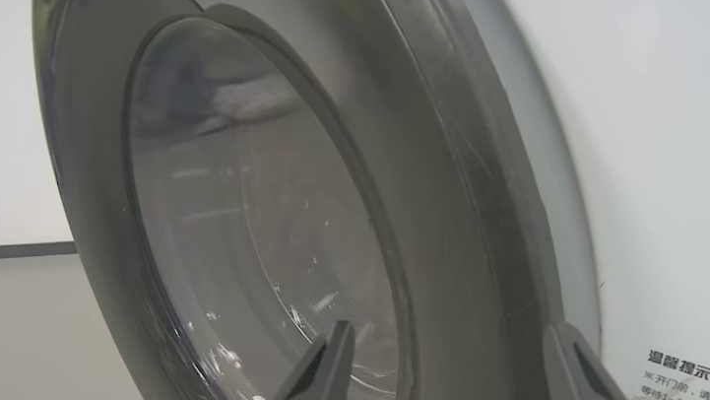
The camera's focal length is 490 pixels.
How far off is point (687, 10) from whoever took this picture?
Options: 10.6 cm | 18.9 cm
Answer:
10.6 cm
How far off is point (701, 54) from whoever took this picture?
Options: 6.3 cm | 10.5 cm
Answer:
10.5 cm
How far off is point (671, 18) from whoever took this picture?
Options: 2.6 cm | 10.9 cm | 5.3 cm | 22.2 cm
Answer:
10.9 cm
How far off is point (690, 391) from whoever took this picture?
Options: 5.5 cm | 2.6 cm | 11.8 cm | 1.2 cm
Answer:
11.8 cm
